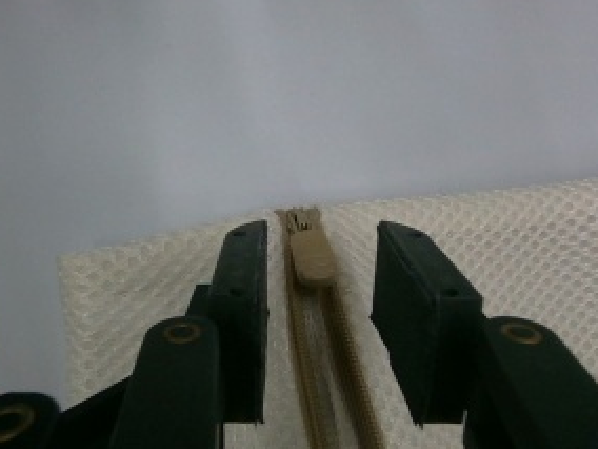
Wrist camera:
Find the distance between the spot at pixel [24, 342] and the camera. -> 0.118 meters.
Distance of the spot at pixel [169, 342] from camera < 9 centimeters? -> Yes.
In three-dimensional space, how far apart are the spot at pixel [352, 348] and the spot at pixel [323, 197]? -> 0.052 meters.
